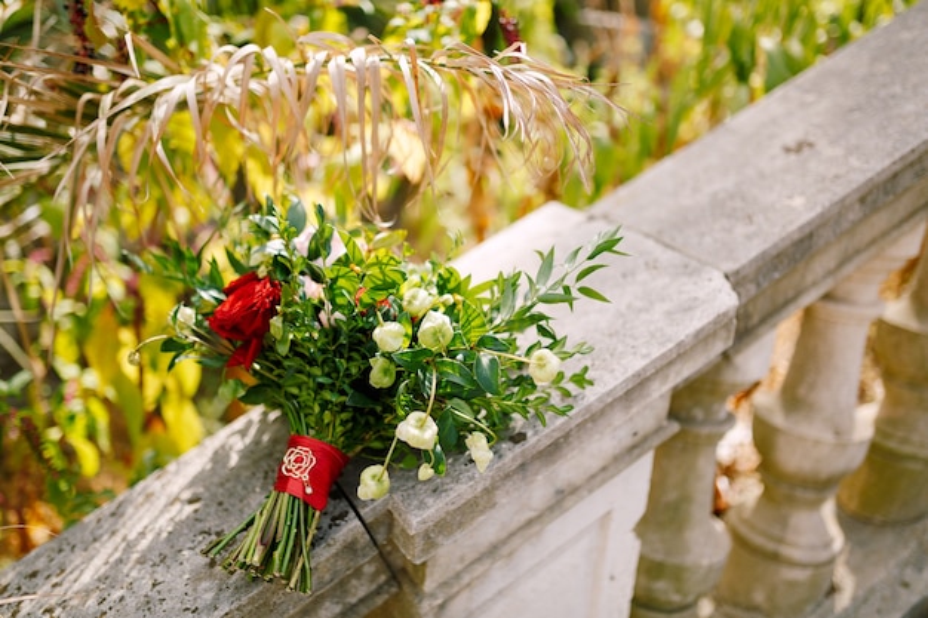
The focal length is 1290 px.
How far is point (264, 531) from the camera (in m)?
1.108
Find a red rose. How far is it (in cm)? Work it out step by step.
Location: (246, 316)
Opposite edges: (232, 366), (257, 276)
Span in the image = sqrt((257 - 232)**2 + (366 - 276)**2) = 93 px
Real span ~ 8.1 cm
Depth = focal length * real span / span in the image = 1290 * 8.1 / 93 = 112.4 cm
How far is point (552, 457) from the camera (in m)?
1.189
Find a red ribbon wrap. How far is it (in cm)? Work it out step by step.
Location: (309, 470)
Opposite edges: (301, 498), (319, 440)
Span in the image = sqrt((319 - 301)**2 + (498 - 440)**2) = 61 px
Real span ~ 5.2 cm
Depth = focal length * real span / span in the image = 1290 * 5.2 / 61 = 110.0 cm
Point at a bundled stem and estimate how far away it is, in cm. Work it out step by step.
Location: (273, 543)
Opposite edges: (221, 565), (317, 523)
Span in the image = sqrt((317 - 221)**2 + (565 - 523)**2) = 105 px
Real span ~ 8.9 cm
Depth = focal length * real span / span in the image = 1290 * 8.9 / 105 = 109.3 cm
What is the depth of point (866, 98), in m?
1.432
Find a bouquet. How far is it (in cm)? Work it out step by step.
Location: (368, 360)
Opposite edges: (172, 365), (604, 298)
Span in the image = sqrt((604 - 172)**2 + (365 - 298)**2) = 437 px
Real span ~ 37.7 cm
Depth = focal length * real span / span in the image = 1290 * 37.7 / 437 = 111.3 cm
